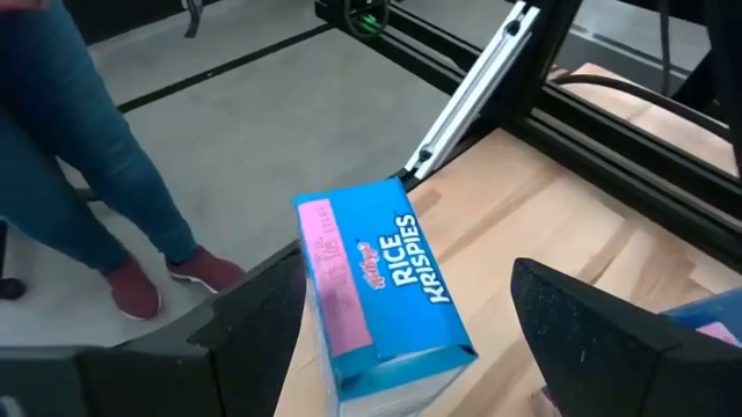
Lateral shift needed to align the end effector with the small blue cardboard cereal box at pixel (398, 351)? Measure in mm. left: 5
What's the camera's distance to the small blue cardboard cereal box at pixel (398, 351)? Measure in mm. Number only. 95
